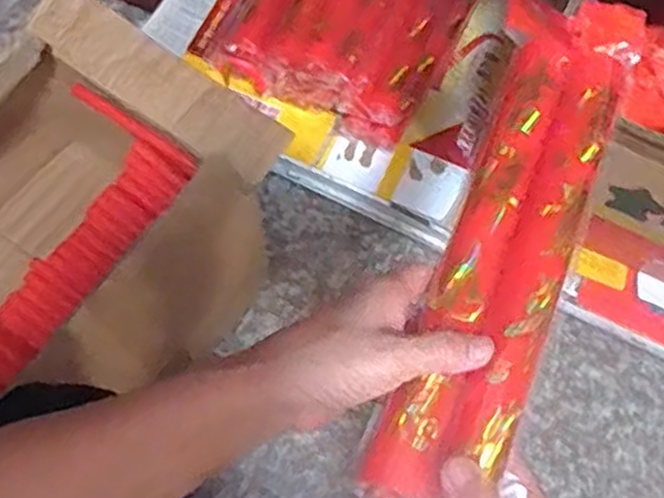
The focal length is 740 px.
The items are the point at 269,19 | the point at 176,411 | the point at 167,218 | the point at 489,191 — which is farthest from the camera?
the point at 269,19

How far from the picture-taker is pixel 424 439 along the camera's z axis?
1.190ft

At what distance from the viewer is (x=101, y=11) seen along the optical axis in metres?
0.772

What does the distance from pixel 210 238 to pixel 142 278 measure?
0.076 meters

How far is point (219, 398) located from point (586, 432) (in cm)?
65.6

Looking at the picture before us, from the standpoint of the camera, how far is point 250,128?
730 millimetres

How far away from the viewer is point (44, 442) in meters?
0.329

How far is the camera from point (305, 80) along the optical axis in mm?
813

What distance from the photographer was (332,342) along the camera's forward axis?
344mm

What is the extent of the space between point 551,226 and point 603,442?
1.858 feet

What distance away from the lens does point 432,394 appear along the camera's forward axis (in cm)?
36.7

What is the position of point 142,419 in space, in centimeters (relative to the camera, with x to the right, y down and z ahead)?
(-8.6, 7.7, 33.4)

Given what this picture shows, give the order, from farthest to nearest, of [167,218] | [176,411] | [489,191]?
[167,218]
[489,191]
[176,411]

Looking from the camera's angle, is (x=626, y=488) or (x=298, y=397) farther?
(x=626, y=488)

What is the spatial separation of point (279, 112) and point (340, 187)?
120 mm

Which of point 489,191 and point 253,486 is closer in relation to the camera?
point 489,191

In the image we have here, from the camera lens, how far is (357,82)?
2.616 feet

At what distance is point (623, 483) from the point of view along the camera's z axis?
844mm

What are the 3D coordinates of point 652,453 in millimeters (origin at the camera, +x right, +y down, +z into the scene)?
(383, 245, 857)

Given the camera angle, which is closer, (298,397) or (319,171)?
(298,397)

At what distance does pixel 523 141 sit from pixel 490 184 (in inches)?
1.44

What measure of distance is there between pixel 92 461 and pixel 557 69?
0.328 metres

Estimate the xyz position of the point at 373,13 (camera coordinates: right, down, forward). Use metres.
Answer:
(0.045, -0.254, 0.803)
